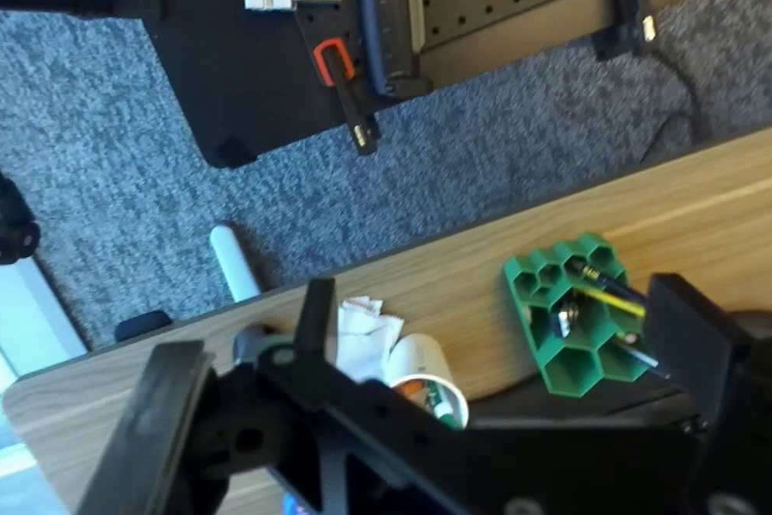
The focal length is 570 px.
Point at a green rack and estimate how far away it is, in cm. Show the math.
Pixel: (579, 359)
Endpoints: (555, 244), (599, 379)
Apparent size = sqrt((599 - 555)^2 + (379 - 244)^2) = 142 px
Physical size ≈ 13.8 cm
Distance = focal length * physical size / apparent size = 570 * 13.8 / 142 = 55.4 cm
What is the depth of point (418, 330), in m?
0.63
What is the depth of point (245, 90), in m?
0.55
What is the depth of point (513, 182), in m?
1.32
